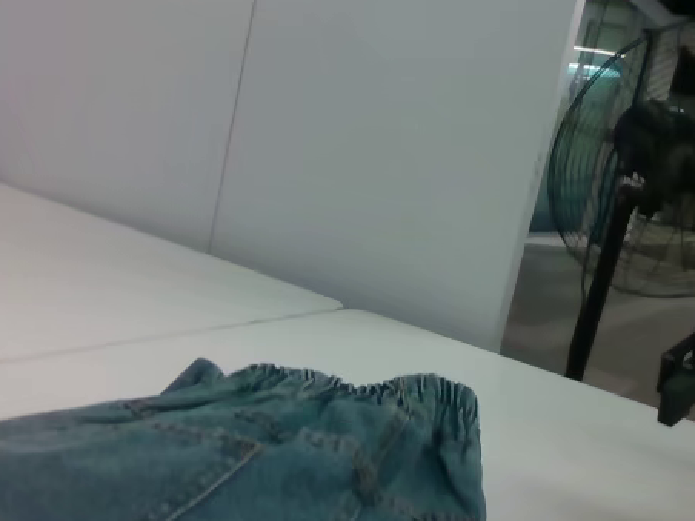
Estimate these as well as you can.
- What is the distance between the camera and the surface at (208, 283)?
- 98.1 cm
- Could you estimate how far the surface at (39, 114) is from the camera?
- 125.8 cm
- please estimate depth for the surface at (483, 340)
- 101.5 cm
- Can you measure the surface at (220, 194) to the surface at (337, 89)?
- 20.0 cm
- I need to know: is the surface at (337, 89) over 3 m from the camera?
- no
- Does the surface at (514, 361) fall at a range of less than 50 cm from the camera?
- no
